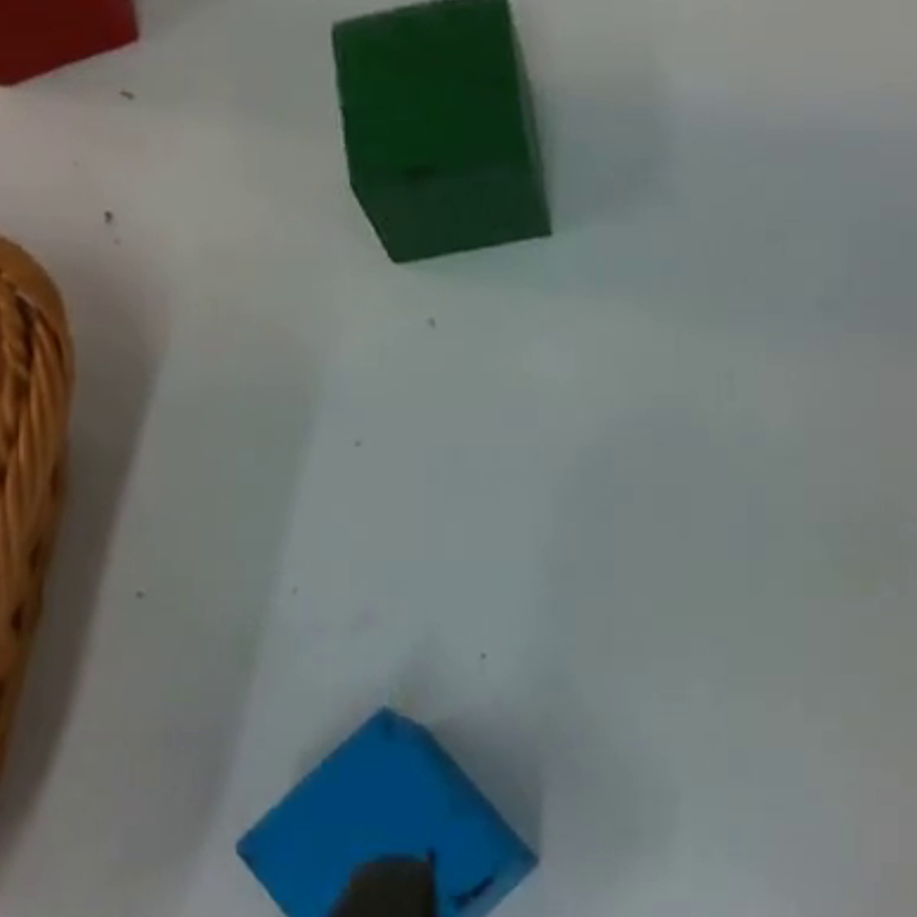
Does the red cube seen at 24,15 have to move left or right to be centred horizontally in the picture?
right

Measured against the green cube seen at 440,138, does the red cube seen at 24,15 sit left or right in the frame?
left

Compared with the blue cube seen at 388,795, is the red cube seen at 24,15 down or up in the picture?
up

If the green cube seen at 440,138 were slid to the blue cube seen at 388,795, which way would it move in the image, down or up?
down

With an aperture of 3 centimeters, is the gripper too narrow for the green cube seen at 440,138? True or false?
True

In terms of the image's left and right, which way does the red cube seen at 24,15 go to reach the blue cube seen at 388,795?
right

